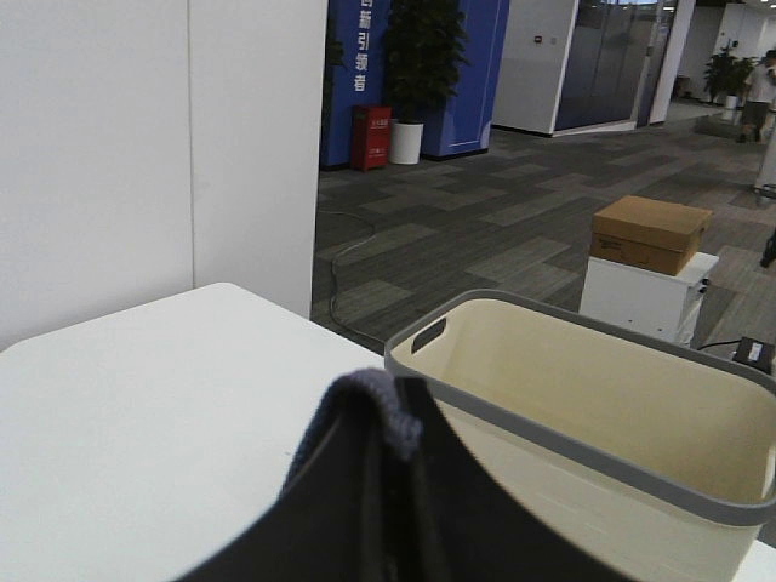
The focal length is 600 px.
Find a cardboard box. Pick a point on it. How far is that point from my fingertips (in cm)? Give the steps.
Where the fingertips would meet: at (385, 421), depth: about 12.1 cm
Cardboard box: at (651, 230), depth: about 195.2 cm
Ahead = object depth - fingertip depth = 195.2 - 12.1 = 183.1 cm
Right of the fingertips: about 86.2 cm
Down from the fingertips: about -14.0 cm
Straight-line distance = sqrt(ahead^2 + right^2 + down^2) = sqrt(183.1^2 + 86.2^2 + (-14.0)^2) = 202.9 cm
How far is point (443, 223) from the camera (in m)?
4.16
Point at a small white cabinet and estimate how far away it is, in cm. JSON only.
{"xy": [642, 297], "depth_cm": 203.2}
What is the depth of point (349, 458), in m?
0.09
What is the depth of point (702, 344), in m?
2.79
